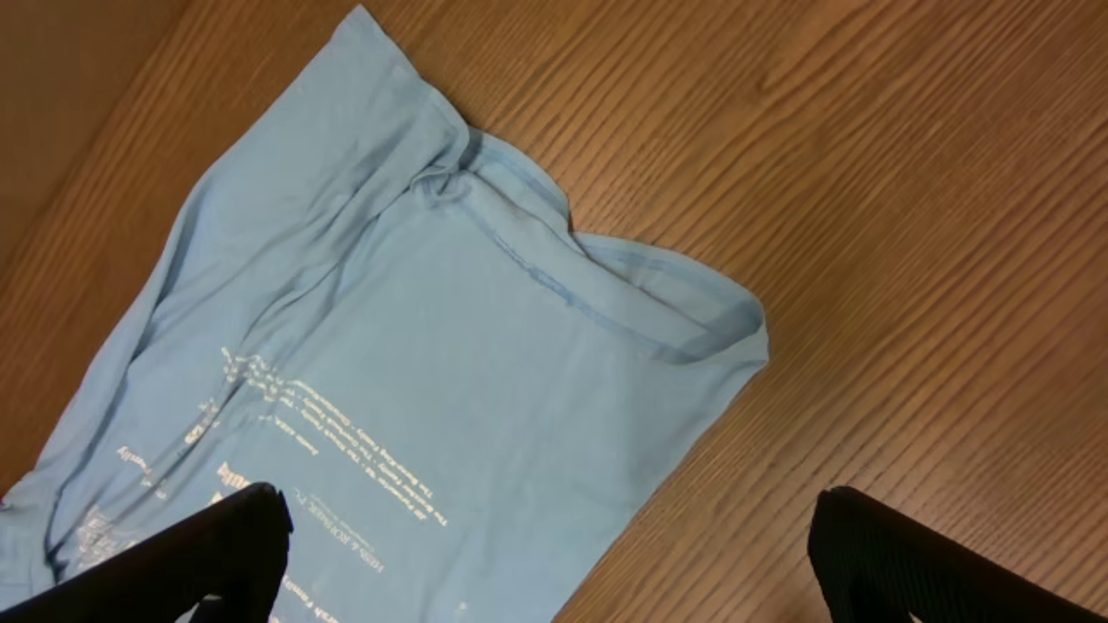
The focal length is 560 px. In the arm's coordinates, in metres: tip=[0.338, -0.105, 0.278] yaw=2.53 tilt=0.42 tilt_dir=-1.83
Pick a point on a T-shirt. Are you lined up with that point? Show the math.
T-shirt: pixel (447, 364)
Going straight down, the gripper lands at: (616, 346)
Error right in the image ≈ -0.119 m
Error up in the image ≈ -0.016 m
Image right, in the arm's axes = (cos(yaw), sin(yaw)) = (cos(2.53), sin(2.53)) = (-0.819, 0.574)
Image up, in the arm's axes = (-sin(yaw), cos(yaw)) = (-0.574, -0.819)
Move = error right * image right + error up * image up = -0.119 * (-0.819, 0.574) + (-0.016) * (-0.574, -0.819) = (0.107, -0.055) m
New position = tip + move = (0.338, -0.105) + (0.107, -0.055) = (0.445, -0.160) m
Length of the move = sqrt(0.107^2 + (-0.055)^2) = 0.120 m
Lined up (within 0.02 m)? 0.120 >= 0.02, so no
